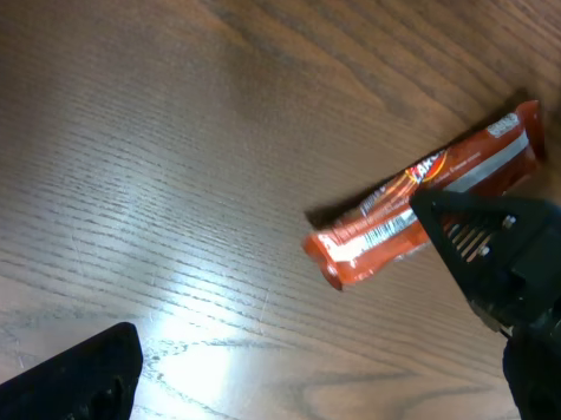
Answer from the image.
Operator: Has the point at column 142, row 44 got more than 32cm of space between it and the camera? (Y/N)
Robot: N
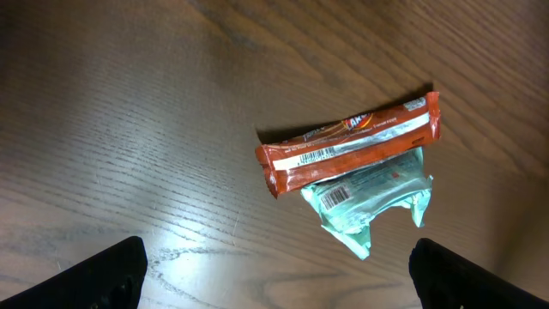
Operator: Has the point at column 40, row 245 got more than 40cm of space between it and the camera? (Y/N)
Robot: N
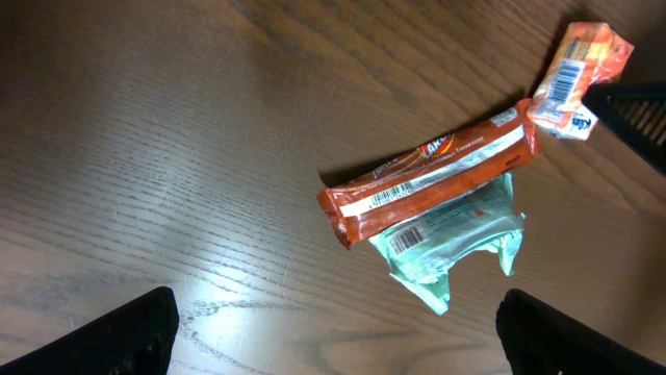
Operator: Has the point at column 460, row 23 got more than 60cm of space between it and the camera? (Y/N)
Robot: N
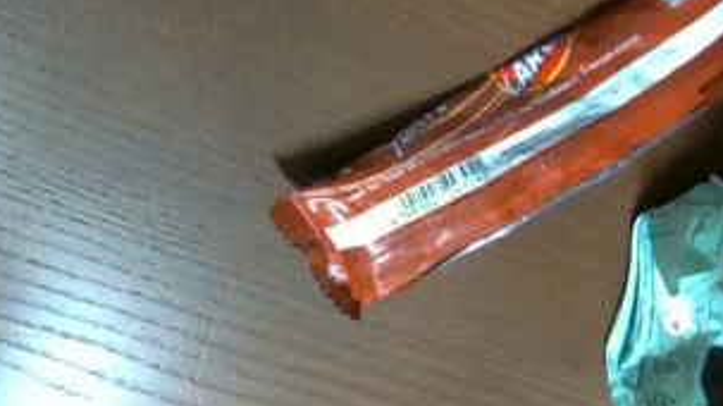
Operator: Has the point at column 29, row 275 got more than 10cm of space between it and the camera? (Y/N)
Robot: Y
